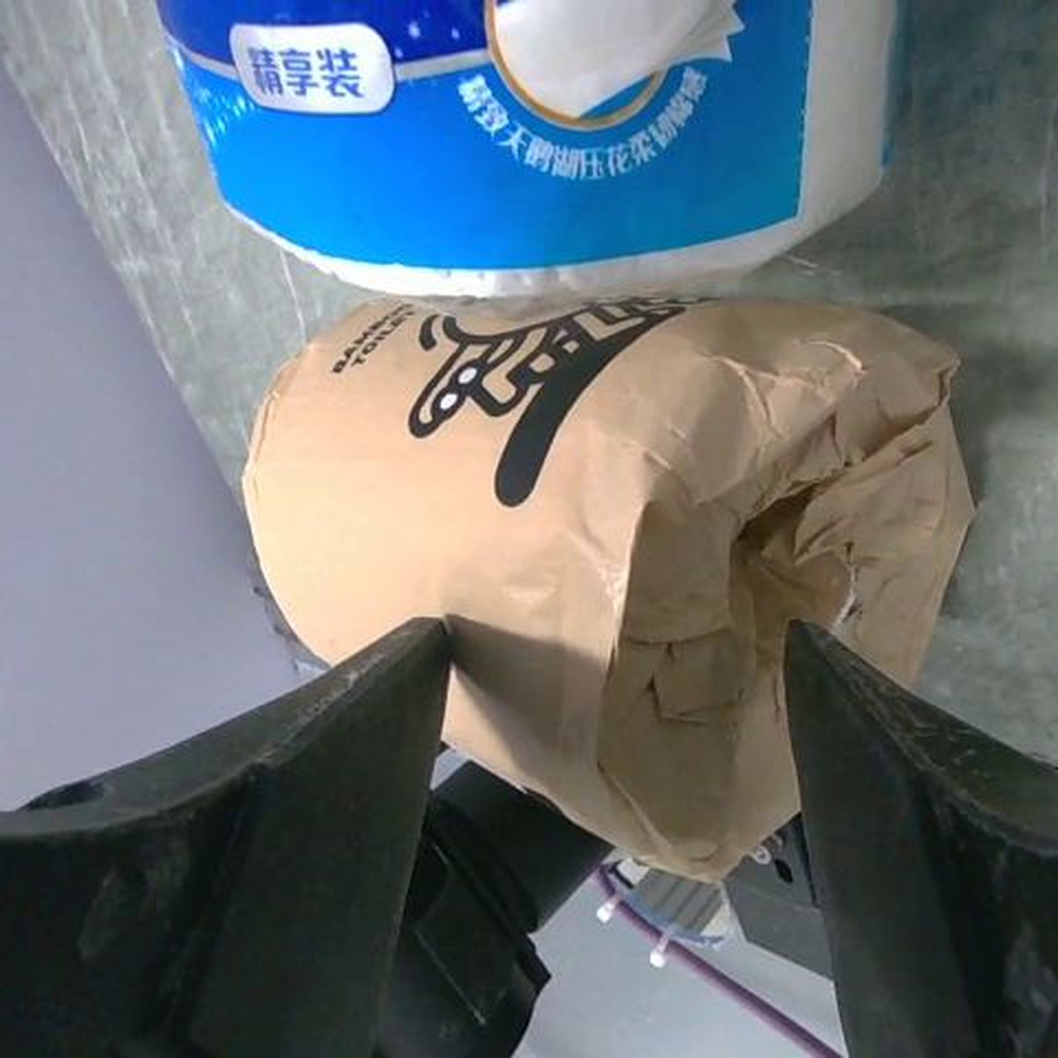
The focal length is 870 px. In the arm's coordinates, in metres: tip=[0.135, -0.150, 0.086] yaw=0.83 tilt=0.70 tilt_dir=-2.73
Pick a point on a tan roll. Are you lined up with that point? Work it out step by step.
Tan roll: at (607, 530)
Going straight down, the gripper lands at: (861, 463)
Gap right in the picture ≈ 0.004 m
Gap up in the picture ≈ 0.033 m, ignoring height (the point only appears below the landing spot because of the viewpoint)
Picture right, in the arm's axes = (cos(yaw), sin(yaw)) = (cos(0.83), sin(0.83)) = (0.675, 0.738)
Picture up, in the arm's axes = (-sin(yaw), cos(yaw)) = (-0.738, 0.675)
Move = gap right * picture right + gap up * picture up = 0.004 * (0.675, 0.738) + 0.033 * (-0.738, 0.675) = (-0.022, 0.025) m
Goal = tip + move = (0.135, -0.150) + (-0.022, 0.025) = (0.113, -0.125) m
Length of the move = sqrt((-0.022)^2 + 0.025^2) = 0.033 m
Lined up (within 0.02 m)? 0.033 >= 0.02, so no
